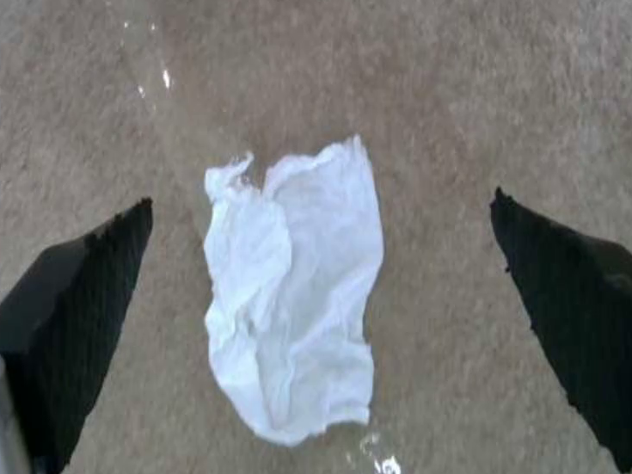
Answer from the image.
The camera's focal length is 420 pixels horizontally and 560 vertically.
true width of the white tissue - 3 inches
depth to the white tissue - 8 inches
